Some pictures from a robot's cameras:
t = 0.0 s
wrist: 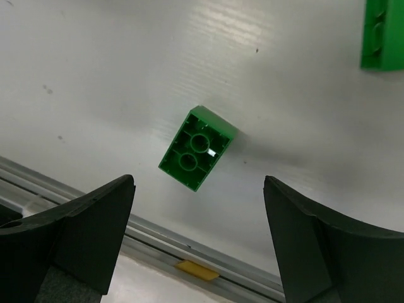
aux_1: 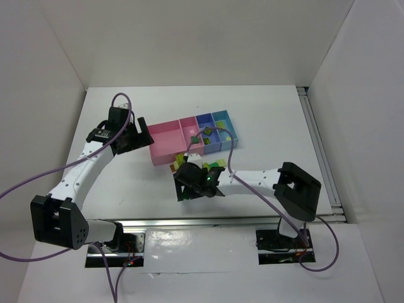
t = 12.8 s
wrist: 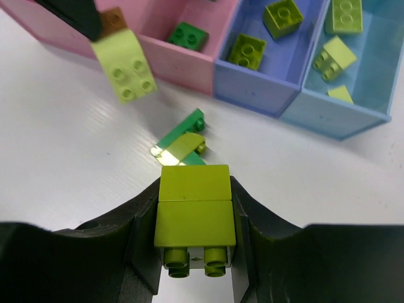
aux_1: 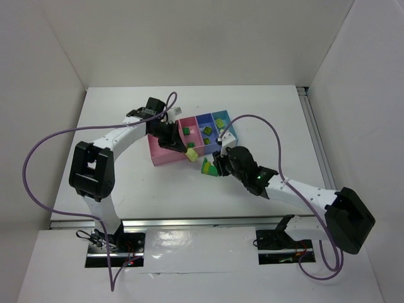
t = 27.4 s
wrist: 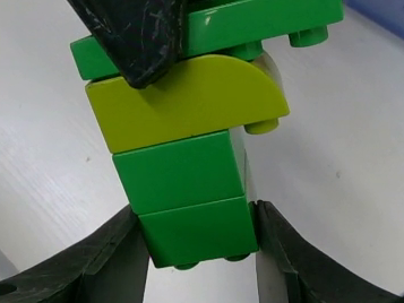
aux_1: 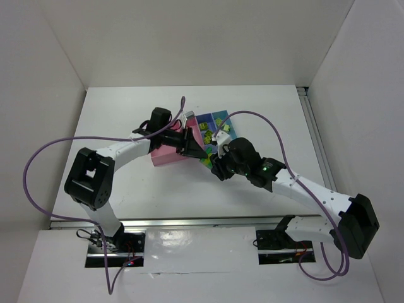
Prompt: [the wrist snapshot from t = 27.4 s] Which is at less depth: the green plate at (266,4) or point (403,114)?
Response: The green plate at (266,4)

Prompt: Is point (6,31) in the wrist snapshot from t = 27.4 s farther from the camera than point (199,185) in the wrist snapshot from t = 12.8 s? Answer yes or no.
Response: Yes

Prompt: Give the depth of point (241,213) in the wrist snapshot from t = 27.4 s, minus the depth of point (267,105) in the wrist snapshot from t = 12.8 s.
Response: -127 mm

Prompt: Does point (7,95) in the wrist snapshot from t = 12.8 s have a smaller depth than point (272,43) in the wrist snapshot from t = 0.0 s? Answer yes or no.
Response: No

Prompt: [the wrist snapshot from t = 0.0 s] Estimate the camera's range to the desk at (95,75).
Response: 183 mm

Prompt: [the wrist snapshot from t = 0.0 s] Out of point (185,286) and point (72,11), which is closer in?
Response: Point (72,11)

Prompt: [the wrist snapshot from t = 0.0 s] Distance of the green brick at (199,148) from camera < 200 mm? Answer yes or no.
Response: Yes

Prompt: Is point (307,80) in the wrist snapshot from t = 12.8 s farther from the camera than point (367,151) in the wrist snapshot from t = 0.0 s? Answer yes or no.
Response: Yes

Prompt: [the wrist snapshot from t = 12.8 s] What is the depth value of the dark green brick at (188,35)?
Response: 265 mm

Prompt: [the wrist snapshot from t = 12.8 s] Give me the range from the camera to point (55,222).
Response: 252 mm

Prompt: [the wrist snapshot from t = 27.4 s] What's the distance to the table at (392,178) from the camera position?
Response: 272 mm

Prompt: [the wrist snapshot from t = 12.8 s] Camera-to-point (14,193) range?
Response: 258 mm

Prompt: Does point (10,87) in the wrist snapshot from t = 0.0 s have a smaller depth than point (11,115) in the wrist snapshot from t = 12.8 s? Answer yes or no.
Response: Yes

